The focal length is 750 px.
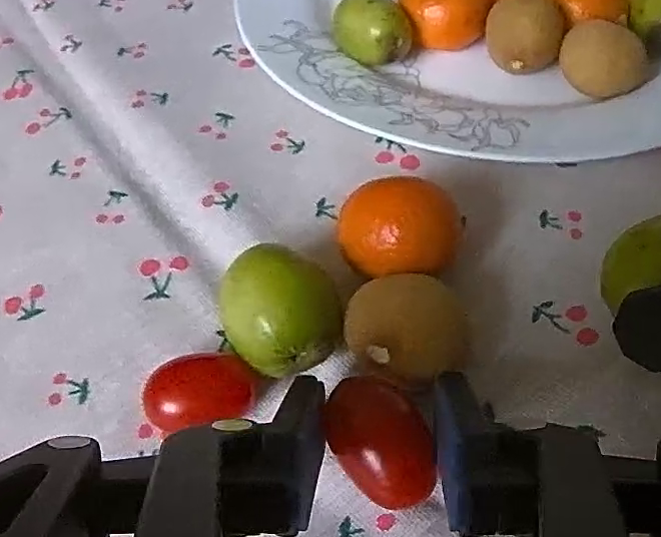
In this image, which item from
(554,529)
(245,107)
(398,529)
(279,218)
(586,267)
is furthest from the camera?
(245,107)

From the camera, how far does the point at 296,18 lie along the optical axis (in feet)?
0.872

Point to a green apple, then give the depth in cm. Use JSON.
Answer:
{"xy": [280, 310], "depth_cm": 17.4}

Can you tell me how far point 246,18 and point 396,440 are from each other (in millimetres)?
175

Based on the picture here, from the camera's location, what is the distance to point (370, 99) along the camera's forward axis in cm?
23.1

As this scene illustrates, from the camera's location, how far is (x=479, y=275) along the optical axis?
20.3cm

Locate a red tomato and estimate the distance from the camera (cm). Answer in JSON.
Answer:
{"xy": [381, 443], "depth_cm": 14.7}

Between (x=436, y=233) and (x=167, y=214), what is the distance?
0.087 metres

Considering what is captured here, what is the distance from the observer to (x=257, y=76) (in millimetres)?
264

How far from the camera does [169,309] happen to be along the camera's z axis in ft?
0.674

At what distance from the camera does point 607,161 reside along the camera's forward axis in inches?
8.79

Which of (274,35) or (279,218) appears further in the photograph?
(274,35)

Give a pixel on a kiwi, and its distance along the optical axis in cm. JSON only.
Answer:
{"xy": [406, 328], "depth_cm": 17.0}

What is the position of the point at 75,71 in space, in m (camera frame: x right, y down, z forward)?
(-0.101, -0.076, 0.276)

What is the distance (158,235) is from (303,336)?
71mm

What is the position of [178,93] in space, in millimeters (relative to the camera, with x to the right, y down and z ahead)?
(-55, -62, 259)

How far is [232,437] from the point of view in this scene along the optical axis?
0.351ft

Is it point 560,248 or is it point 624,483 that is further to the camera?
point 560,248

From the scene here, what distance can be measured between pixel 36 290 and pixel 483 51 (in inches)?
6.72

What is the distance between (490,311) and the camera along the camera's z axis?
19.5 cm
